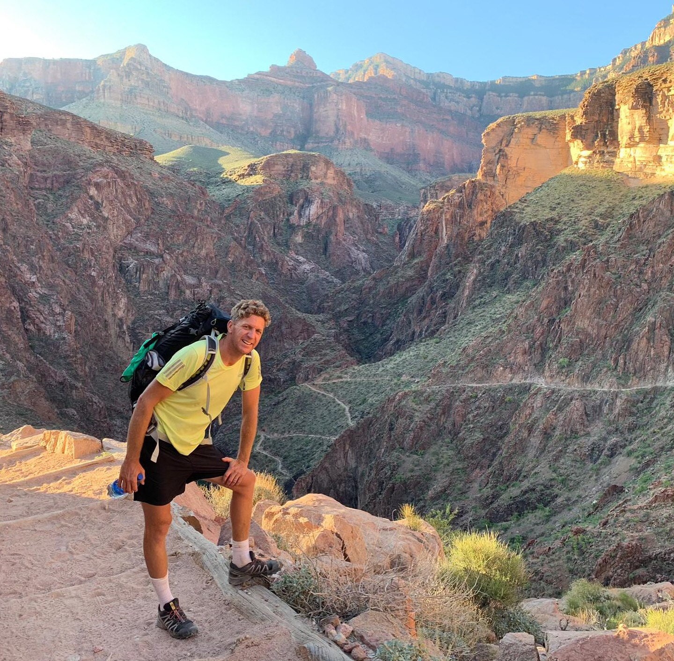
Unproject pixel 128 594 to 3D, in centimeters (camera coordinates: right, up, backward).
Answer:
(-182, -230, -523)

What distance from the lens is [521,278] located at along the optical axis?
4203cm

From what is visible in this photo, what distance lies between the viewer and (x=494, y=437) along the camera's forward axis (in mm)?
27875

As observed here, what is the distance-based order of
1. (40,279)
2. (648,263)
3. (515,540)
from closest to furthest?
(515,540) → (648,263) → (40,279)

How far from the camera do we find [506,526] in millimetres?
21219

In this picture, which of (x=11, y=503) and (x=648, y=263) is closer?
(x=11, y=503)

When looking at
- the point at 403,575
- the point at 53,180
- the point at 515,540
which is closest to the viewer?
the point at 403,575

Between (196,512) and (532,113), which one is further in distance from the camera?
(532,113)

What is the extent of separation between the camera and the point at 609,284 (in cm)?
3038

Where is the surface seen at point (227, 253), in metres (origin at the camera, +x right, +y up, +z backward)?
(-11.70, 8.25, -63.97)

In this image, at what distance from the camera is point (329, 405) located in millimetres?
41938

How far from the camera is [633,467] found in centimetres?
1953

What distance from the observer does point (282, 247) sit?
78312 millimetres

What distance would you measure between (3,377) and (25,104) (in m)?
38.1

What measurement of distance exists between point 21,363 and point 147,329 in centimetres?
1543

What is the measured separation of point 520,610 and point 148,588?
4875 mm

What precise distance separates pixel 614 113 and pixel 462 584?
43.6 meters

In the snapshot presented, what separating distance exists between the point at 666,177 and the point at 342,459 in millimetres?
26108

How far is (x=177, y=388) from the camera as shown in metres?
4.12

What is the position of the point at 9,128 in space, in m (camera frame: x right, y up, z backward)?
(-27.28, 16.84, -49.94)

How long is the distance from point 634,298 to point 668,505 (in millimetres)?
16663

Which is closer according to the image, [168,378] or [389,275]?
[168,378]

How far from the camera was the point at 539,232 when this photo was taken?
142ft
